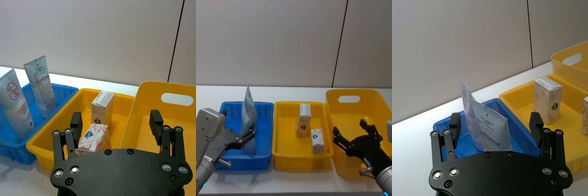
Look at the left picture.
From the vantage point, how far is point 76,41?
23.13 inches

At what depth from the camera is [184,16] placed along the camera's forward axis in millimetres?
430

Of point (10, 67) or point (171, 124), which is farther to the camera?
point (10, 67)

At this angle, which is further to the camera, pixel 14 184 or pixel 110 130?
pixel 110 130

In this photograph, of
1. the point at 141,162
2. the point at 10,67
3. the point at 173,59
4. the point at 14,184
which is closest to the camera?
the point at 141,162

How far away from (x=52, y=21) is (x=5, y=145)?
0.439m

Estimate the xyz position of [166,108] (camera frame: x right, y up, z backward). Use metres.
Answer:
(0.192, -0.028, -0.434)

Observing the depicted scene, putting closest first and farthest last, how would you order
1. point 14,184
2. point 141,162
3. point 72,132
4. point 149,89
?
point 141,162
point 72,132
point 14,184
point 149,89

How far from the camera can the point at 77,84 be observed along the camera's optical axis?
25.20 inches

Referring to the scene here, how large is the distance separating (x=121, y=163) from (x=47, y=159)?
0.723 feet

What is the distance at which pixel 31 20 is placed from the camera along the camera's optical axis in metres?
0.599

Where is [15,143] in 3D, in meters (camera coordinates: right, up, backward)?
(-0.163, -0.090, -0.327)

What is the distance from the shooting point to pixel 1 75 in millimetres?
730

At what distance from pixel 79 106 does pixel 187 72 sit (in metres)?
0.379

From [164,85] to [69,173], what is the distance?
0.349 m

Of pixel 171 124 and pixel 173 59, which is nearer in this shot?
pixel 171 124

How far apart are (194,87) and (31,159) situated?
0.414 m

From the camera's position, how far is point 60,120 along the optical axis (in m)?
0.401

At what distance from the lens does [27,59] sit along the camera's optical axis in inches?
28.41

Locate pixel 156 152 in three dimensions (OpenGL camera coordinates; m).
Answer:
(0.136, -0.128, -0.365)

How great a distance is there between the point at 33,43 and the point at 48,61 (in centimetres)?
8.7

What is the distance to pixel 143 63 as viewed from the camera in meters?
0.553

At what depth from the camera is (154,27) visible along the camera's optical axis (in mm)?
470
